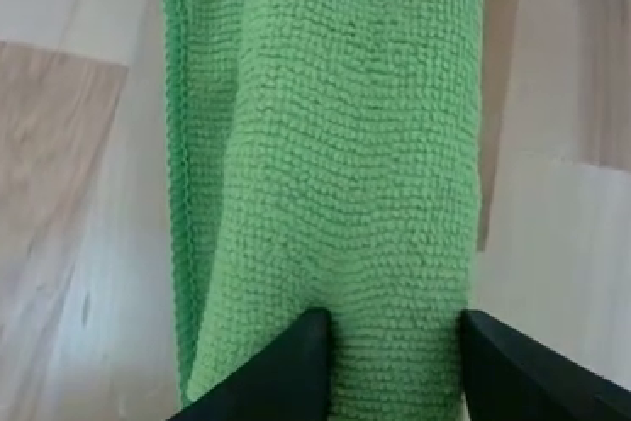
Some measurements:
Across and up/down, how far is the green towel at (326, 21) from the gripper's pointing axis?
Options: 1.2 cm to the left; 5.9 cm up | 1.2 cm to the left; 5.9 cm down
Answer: 1.2 cm to the left; 5.9 cm up
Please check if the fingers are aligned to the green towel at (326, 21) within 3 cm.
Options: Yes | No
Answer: No
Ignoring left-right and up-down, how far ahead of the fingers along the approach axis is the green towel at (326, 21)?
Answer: 1.6 cm
